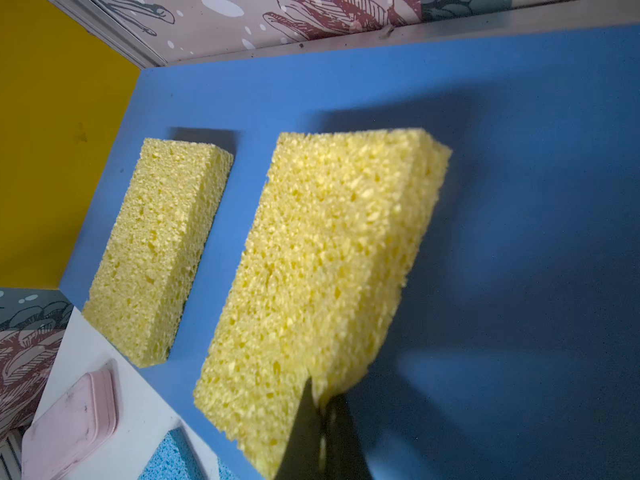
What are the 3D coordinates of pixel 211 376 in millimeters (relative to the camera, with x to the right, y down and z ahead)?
(-47, 55, 118)

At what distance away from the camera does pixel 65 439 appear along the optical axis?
38.4 cm

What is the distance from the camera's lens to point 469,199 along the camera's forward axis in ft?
0.324

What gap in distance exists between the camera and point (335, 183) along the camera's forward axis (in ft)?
0.327

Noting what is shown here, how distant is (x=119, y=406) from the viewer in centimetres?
39.2

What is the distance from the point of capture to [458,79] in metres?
0.109

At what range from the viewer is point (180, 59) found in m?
0.545

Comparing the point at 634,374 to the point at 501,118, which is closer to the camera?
the point at 634,374

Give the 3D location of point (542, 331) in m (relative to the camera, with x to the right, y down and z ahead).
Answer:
(0.068, 0.026, 0.082)

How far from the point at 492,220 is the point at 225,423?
124 mm

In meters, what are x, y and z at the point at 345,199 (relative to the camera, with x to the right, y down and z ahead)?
(0.009, -0.013, 0.095)

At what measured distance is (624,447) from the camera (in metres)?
0.070

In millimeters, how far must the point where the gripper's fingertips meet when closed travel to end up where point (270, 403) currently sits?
19

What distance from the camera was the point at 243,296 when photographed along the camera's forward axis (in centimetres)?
11.6

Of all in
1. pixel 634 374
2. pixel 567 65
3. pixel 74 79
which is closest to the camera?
pixel 634 374

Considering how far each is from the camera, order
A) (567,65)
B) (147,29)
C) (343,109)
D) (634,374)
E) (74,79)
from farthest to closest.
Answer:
(147,29) → (74,79) → (343,109) → (567,65) → (634,374)

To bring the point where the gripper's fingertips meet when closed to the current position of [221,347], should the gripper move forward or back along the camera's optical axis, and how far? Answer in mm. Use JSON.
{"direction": "forward", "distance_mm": 22}

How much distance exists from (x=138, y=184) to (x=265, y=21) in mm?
337

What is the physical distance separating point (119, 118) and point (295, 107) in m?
0.198

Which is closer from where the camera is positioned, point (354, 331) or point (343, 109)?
point (354, 331)

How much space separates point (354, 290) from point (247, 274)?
53 mm

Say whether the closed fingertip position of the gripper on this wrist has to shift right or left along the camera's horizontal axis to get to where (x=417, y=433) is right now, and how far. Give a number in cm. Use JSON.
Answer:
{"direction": "right", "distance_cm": 3.3}

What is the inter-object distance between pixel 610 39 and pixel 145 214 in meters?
0.228

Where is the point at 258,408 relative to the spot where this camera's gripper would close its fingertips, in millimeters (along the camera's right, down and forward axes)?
(-23, 8, 5)

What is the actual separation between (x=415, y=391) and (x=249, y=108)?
0.165 meters

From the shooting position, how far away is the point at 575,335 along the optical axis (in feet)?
0.257

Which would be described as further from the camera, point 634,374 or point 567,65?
point 567,65
